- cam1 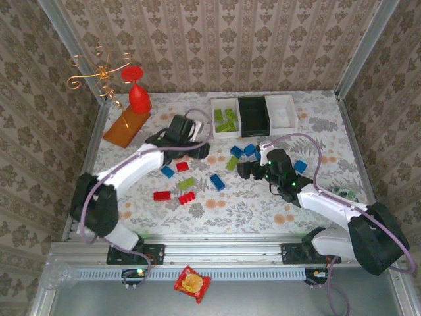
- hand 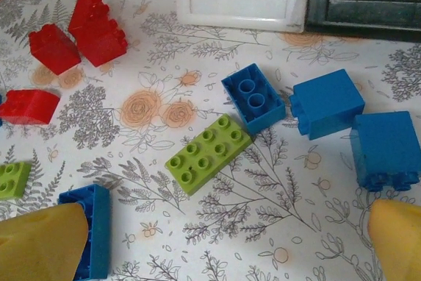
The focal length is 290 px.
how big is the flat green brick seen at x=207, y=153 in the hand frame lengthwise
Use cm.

6.3

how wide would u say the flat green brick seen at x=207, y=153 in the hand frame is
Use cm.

3.3

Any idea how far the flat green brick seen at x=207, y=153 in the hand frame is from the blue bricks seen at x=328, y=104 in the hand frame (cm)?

9.5

